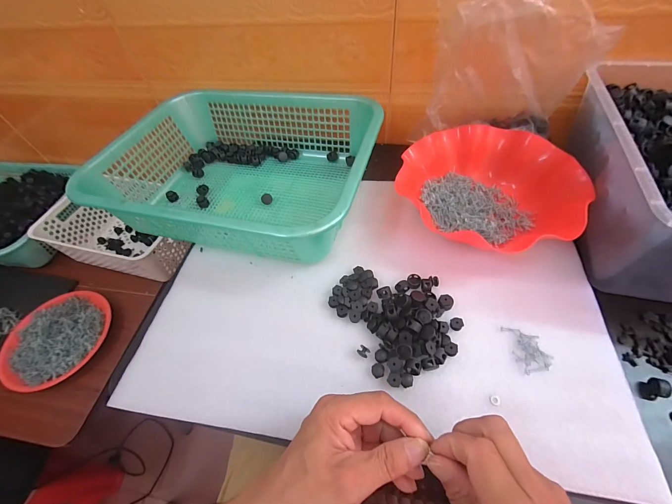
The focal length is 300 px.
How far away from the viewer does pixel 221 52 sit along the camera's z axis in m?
0.513

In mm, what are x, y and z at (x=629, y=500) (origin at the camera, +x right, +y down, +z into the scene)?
(239, 202, 246)

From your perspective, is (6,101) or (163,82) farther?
(6,101)

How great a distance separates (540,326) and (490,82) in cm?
32.2

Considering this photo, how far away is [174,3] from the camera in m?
0.462

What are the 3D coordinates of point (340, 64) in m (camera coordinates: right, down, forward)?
(0.007, -0.295, 0.477)

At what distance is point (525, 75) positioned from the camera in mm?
401

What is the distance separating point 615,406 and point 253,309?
0.388 meters

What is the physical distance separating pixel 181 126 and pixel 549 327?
64.3cm

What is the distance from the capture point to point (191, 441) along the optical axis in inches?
37.33

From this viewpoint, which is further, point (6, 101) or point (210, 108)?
point (6, 101)

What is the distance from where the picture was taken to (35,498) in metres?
0.710

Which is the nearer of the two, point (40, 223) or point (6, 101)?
point (40, 223)

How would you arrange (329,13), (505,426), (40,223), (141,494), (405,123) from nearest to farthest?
(505,426) < (329,13) < (405,123) < (40,223) < (141,494)

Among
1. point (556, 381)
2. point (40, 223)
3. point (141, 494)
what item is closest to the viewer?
point (556, 381)

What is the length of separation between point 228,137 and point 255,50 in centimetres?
16.4

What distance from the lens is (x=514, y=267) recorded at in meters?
0.378

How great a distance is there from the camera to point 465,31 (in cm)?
37.3

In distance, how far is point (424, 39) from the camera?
427mm

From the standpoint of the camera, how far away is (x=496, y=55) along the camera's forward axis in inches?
14.99

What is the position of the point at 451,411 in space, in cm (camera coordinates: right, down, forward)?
(11.4, 15.7, 29.8)

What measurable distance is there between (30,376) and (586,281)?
2.889 ft

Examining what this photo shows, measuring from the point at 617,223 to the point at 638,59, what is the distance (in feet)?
0.838
